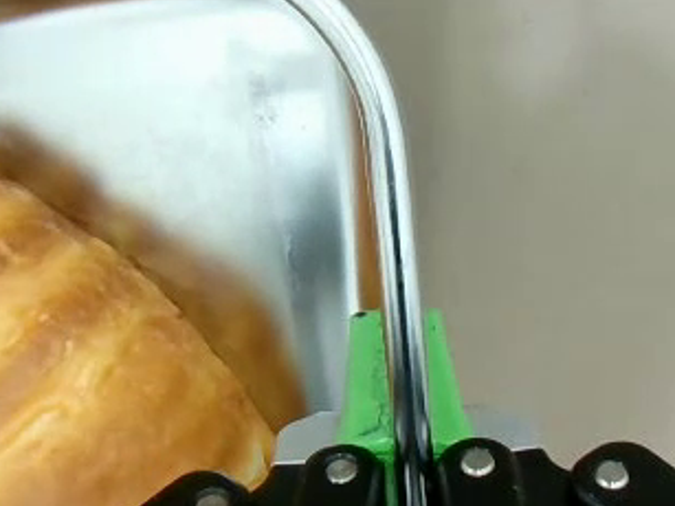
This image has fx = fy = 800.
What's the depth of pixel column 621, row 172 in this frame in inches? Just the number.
7.6

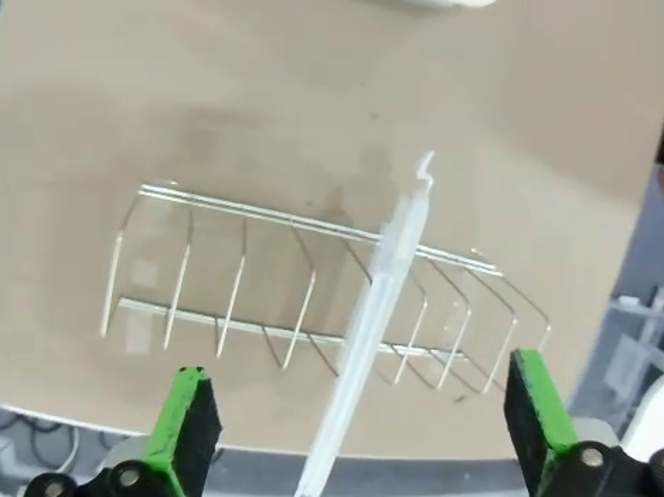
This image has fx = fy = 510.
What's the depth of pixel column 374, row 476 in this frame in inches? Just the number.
64.2

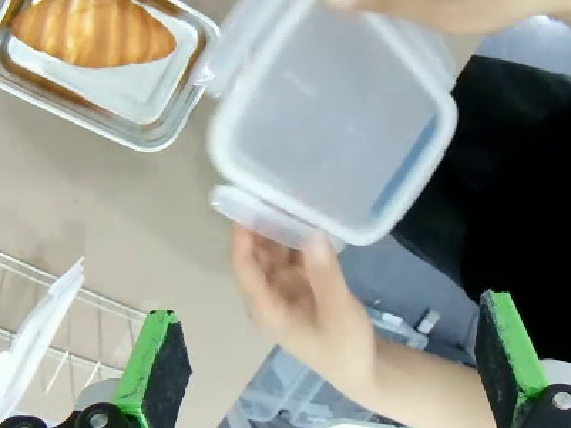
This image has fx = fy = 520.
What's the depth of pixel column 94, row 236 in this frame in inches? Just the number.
20.1

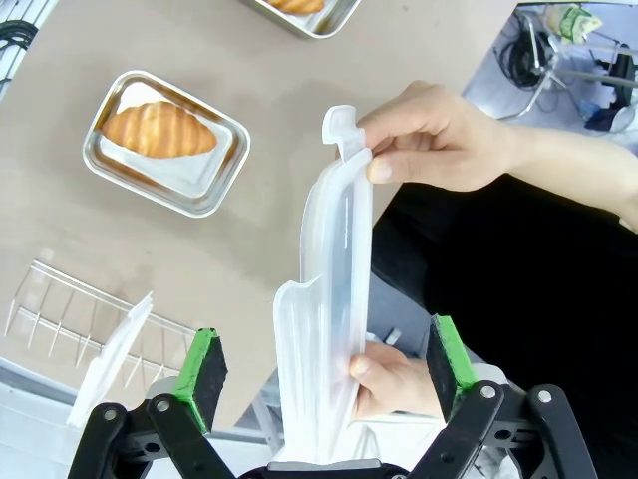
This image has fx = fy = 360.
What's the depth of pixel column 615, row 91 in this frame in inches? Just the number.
81.4

